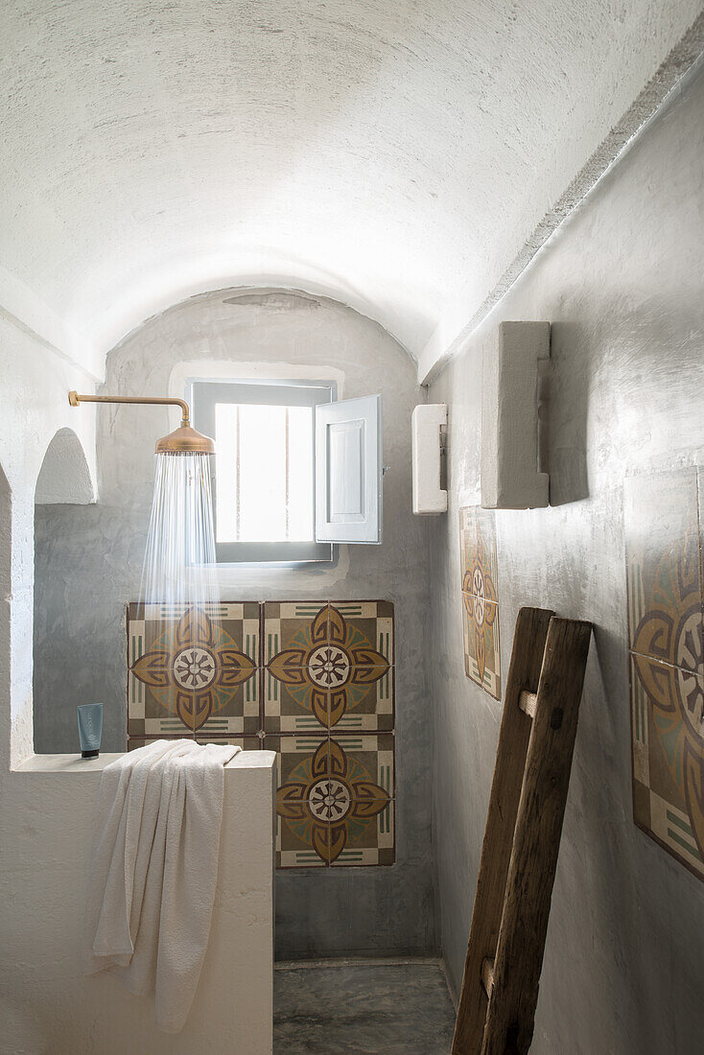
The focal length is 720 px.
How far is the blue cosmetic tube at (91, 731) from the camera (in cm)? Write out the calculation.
Endpoints: (89, 703), (89, 759)
Physical size ≈ 17.4 cm
Apparent size = 759 - 703 = 56 px
Distance from the camera = focal length × physical size / apparent size = 720 × 17.4 / 56 = 223.7 cm
